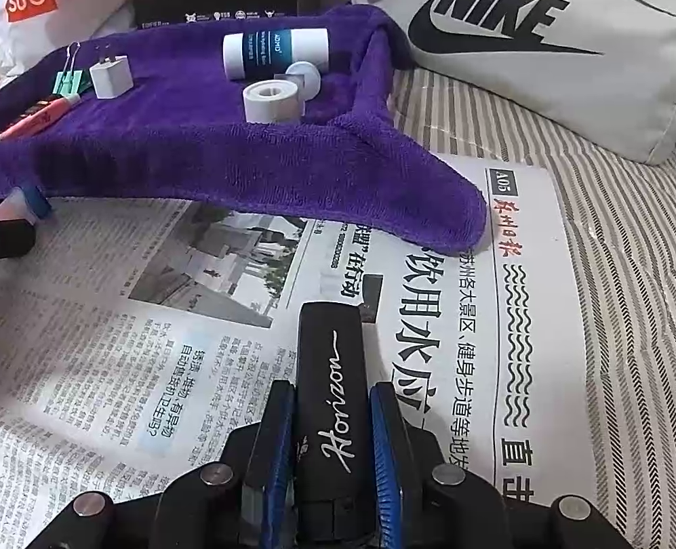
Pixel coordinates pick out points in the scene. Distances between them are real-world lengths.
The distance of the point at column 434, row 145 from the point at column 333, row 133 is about 9.1 cm.
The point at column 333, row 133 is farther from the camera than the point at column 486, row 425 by 4.4 cm.
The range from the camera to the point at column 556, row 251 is 16.2 cm.
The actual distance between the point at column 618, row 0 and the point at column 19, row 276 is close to 38.1 cm.
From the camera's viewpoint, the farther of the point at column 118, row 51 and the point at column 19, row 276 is the point at column 118, row 51.
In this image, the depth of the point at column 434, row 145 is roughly 22.9 cm.
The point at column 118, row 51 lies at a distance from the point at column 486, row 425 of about 41.4 cm.
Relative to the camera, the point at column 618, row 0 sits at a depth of 18.1 cm.
